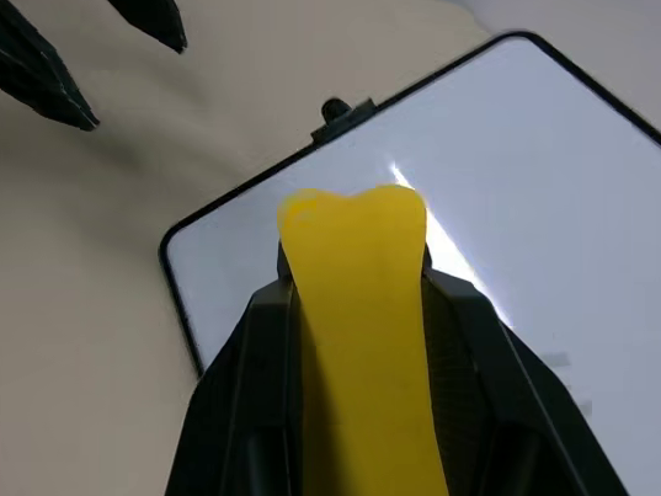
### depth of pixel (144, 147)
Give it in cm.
26.8 cm

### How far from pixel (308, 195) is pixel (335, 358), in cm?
3.4 cm

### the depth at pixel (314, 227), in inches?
3.8 in

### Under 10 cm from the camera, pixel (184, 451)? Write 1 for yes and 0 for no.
1

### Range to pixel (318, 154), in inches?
8.6 in

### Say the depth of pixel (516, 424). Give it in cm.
6.2 cm

